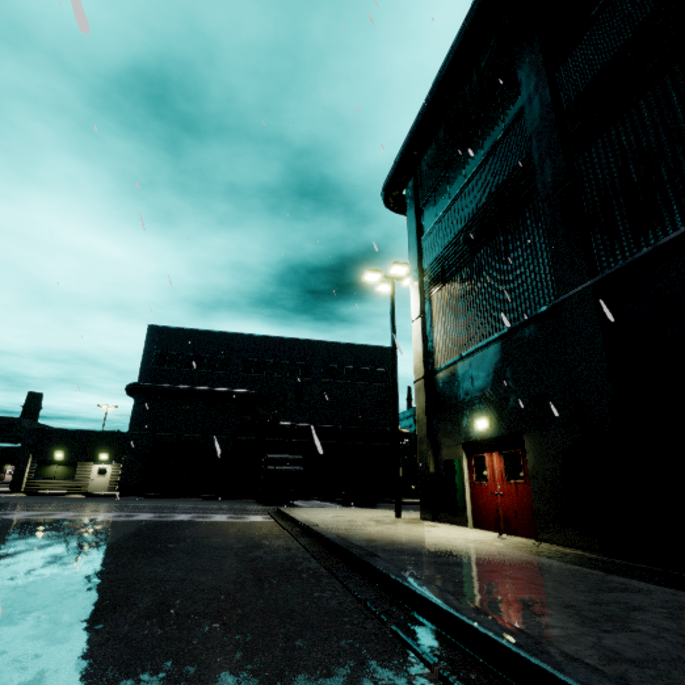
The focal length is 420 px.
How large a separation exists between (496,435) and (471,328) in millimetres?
3352

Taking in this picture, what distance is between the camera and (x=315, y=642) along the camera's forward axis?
381 cm

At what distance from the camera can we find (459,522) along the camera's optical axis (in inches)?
508

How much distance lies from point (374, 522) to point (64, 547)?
8235mm

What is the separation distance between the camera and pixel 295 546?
31.4 ft

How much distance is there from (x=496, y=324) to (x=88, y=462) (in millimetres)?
36125

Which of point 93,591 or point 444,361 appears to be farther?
point 444,361

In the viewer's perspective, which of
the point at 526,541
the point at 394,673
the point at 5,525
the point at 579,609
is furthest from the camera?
the point at 5,525

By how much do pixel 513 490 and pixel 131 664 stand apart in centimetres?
963

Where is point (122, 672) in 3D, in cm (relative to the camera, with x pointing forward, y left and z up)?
(306, 158, -237)

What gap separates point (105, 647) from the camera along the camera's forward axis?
349 centimetres

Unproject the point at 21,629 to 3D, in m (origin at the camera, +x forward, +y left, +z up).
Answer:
(3.82, 2.92, -2.60)

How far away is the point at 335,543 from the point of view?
8.24m

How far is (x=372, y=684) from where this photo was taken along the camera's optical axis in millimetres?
3052

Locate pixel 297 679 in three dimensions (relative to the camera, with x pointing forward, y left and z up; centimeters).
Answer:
(308, 33, -240)

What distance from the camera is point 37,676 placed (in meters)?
2.94

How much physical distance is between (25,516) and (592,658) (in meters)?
17.7

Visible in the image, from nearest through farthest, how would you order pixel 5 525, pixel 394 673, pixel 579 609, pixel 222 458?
pixel 394 673 < pixel 579 609 < pixel 5 525 < pixel 222 458

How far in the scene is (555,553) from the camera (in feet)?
26.0

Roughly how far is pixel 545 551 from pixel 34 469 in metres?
39.4

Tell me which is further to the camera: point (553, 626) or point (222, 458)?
point (222, 458)

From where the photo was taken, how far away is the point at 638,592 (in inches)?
196

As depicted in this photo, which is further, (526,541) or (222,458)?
(222,458)
